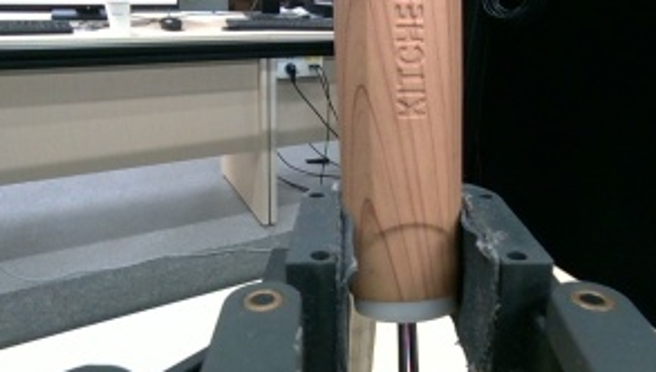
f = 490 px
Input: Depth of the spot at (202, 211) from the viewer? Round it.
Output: 208 cm
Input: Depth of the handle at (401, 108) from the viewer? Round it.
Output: 9 cm
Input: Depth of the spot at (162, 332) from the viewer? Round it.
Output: 49 cm
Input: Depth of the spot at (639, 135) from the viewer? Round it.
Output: 111 cm
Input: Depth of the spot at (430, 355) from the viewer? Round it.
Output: 48 cm
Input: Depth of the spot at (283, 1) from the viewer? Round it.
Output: 202 cm
